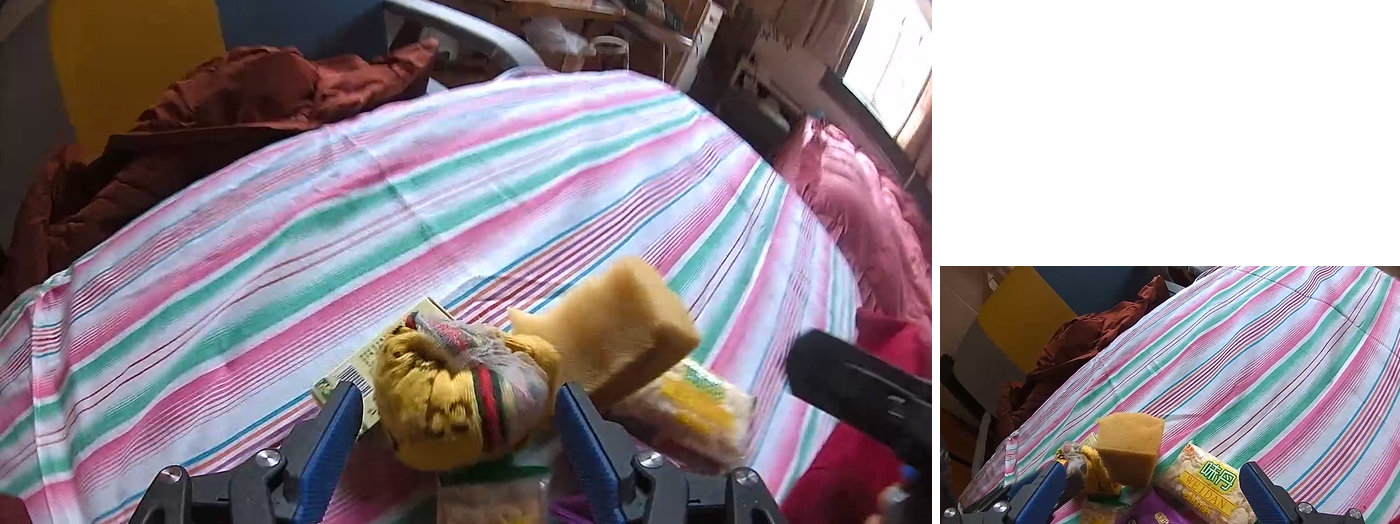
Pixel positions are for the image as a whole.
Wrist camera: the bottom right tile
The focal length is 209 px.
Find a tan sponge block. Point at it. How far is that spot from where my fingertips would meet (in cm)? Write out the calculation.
Where the fingertips would meet: pixel (1153, 458), depth ≈ 12.9 cm
Tan sponge block: pixel (1131, 447), depth ≈ 15.7 cm
Ahead = object depth - fingertip depth = 15.7 - 12.9 = 2.8 cm
Right of the fingertips ≈ -1.7 cm
Down from the fingertips ≈ -0.1 cm
Total distance = √(ahead² + right² + down²) = √(2.8² + (-1.7)² + (-0.1)²) = 3.3 cm
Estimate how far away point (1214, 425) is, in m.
0.21
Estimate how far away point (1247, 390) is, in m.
0.21
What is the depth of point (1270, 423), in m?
0.17
